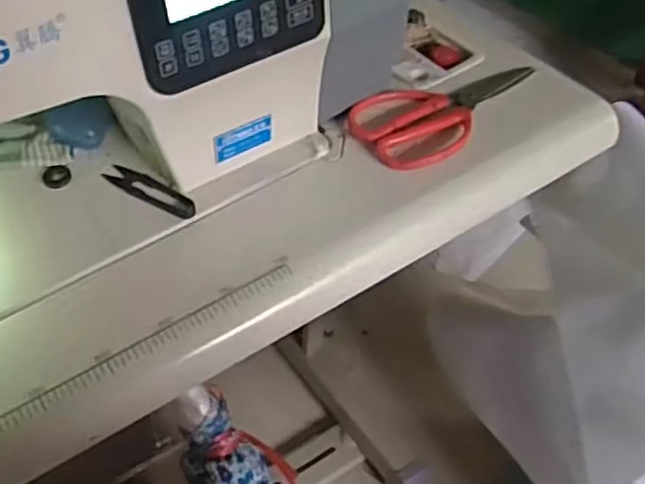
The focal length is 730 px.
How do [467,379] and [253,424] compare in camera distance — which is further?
[253,424]

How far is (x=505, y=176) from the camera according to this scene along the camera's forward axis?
0.637 m

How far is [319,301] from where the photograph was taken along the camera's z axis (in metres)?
0.562

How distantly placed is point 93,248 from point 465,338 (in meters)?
0.559

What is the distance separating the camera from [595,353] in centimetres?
71.3

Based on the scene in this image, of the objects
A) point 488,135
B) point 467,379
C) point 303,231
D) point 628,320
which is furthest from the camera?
point 467,379

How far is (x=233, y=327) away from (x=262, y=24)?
0.730ft

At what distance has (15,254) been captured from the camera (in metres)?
0.564

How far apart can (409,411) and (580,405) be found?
641 millimetres

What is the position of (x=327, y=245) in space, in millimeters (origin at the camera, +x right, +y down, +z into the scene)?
(0, 2, 586)

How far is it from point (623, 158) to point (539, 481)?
407 millimetres

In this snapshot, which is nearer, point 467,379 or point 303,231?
point 303,231

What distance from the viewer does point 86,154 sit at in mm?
630

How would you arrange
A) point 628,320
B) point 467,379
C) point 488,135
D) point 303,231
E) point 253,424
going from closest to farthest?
point 303,231 < point 488,135 < point 628,320 < point 467,379 < point 253,424

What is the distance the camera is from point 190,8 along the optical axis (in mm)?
481

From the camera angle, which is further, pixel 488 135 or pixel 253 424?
pixel 253 424

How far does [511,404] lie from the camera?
937 mm

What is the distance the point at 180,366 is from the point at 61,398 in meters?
0.086

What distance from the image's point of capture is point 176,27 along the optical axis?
48.2cm

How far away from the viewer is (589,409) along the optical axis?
69.8 centimetres

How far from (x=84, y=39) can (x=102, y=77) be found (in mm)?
31

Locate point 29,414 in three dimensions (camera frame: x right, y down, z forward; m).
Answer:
(-0.200, 0.117, 0.468)

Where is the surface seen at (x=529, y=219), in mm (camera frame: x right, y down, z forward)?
(221, -26, 847)
